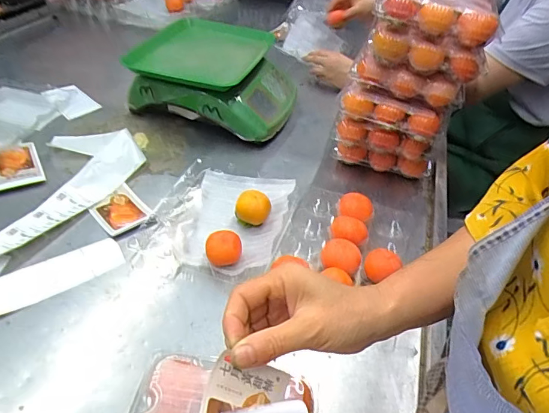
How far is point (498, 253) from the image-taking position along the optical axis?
24.2 cm

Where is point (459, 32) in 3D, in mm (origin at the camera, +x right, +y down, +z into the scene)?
(242, -227, 554)

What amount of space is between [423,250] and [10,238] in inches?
22.34

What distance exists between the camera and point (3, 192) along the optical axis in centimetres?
65.4

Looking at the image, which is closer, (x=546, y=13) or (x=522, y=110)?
(x=546, y=13)

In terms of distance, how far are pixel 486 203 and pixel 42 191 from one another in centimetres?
62.6

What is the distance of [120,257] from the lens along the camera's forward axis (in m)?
0.566

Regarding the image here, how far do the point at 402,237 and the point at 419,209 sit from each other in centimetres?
7.4

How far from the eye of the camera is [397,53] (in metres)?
0.597

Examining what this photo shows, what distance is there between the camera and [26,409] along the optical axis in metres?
0.412

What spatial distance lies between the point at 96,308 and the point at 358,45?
929mm

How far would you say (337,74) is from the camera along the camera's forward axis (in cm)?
98.6

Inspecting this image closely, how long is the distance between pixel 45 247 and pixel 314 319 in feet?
1.470

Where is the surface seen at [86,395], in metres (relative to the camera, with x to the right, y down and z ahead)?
(-0.187, 0.188, 0.422)

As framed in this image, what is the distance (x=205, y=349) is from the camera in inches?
18.66

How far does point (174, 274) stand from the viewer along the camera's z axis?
0.549m

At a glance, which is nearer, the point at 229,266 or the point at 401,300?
the point at 401,300

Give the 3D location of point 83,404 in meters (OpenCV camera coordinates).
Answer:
(-0.188, 0.194, 0.416)

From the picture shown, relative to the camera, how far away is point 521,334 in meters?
0.236

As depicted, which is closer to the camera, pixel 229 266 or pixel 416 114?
pixel 229 266

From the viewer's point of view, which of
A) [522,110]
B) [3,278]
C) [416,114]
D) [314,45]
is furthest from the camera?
[314,45]

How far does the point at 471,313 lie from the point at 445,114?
0.458 meters

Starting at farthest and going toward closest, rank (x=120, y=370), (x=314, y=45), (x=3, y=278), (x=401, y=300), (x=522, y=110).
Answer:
(x=314, y=45), (x=522, y=110), (x=3, y=278), (x=120, y=370), (x=401, y=300)
